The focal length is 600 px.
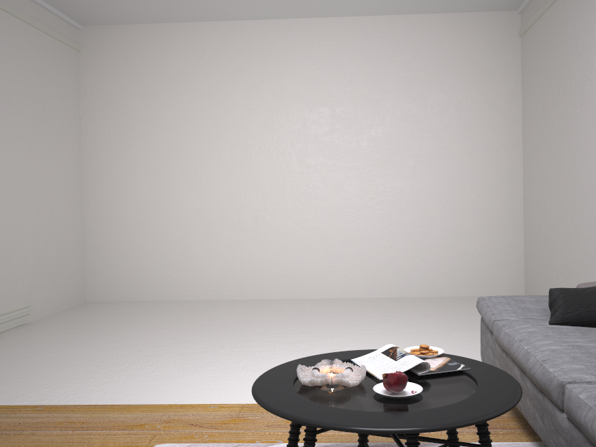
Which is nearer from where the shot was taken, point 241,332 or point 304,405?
point 304,405

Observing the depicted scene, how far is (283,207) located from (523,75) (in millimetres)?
3068

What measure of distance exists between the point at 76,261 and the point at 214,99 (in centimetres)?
241

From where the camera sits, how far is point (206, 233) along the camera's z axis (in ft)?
23.2

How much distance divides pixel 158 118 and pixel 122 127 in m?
0.44

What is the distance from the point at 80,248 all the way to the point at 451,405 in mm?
6034

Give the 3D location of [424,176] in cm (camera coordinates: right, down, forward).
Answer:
(144, -54, 681)

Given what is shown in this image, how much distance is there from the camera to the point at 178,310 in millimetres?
6468

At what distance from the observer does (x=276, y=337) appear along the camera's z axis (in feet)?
16.4

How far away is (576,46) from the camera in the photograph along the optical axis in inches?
195

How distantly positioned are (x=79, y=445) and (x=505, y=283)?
17.0 feet

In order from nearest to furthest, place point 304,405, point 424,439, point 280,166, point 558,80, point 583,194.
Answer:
point 304,405 → point 424,439 → point 583,194 → point 558,80 → point 280,166

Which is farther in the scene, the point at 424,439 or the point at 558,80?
the point at 558,80

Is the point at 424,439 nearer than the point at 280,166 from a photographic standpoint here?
Yes

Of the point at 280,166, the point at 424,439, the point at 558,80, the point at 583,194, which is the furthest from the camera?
the point at 280,166

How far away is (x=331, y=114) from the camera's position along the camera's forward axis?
6889 millimetres

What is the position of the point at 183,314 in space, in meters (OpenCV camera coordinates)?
(-1.16, 0.92, 6.22)

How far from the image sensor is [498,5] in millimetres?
6451

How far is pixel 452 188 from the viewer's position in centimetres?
678

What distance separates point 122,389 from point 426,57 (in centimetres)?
488

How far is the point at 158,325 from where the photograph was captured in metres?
5.65

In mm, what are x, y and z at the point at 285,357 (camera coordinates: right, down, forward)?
(-85, 955, 4321)

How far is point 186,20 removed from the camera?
273 inches
